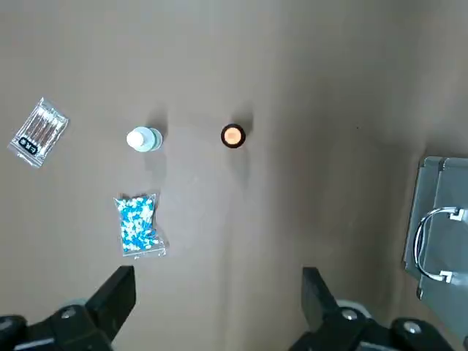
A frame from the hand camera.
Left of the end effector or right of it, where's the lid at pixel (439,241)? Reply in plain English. To line up with the lid at pixel (439,241), the gripper must shift right.
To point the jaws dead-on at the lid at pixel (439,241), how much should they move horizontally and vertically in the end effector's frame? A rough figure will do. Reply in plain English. The in-plane displacement from the gripper axis to the lid at pixel (439,241) amounts to 33 cm right and 9 cm down.
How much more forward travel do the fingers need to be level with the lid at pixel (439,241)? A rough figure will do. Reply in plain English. The approach depth from the fingertips to the lid at pixel (439,241) is about 29 cm.
